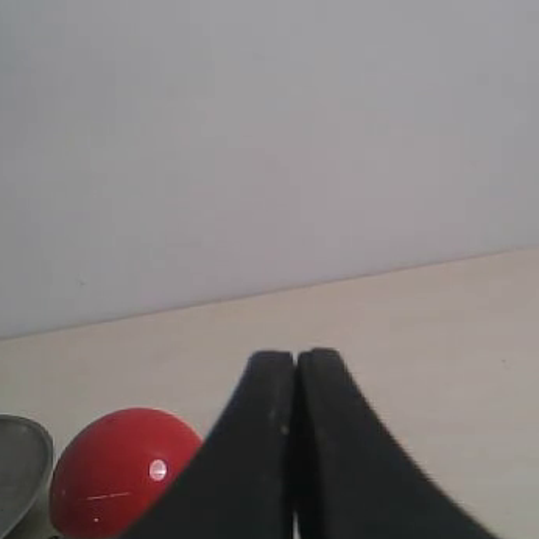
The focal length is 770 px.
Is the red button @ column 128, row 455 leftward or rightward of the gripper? Left for the red button @ column 128, row 455.
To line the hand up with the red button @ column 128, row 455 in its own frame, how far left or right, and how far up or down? It's 84 mm to the left and 202 mm down.
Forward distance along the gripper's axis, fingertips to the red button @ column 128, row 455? Something like 239 mm.
